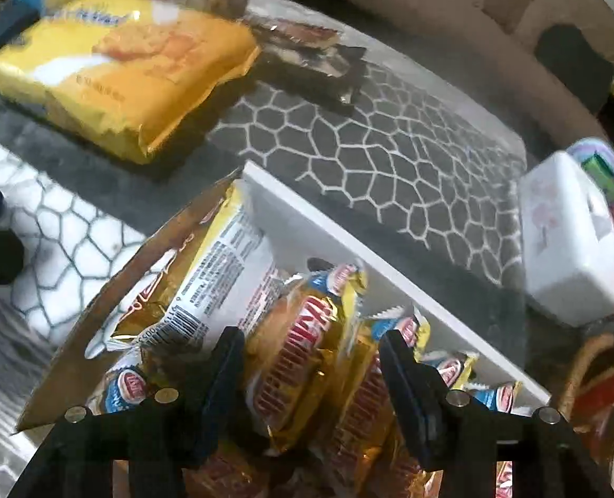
> Where in the image do you see any packets, and how far from the camera (in inches)?
(300, 365), 5.1 in
> What's nearer the camera in this picture, the spot at (476, 172) or the spot at (227, 106)?
The spot at (227, 106)
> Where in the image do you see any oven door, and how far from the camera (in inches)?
I can't find the oven door in this picture.
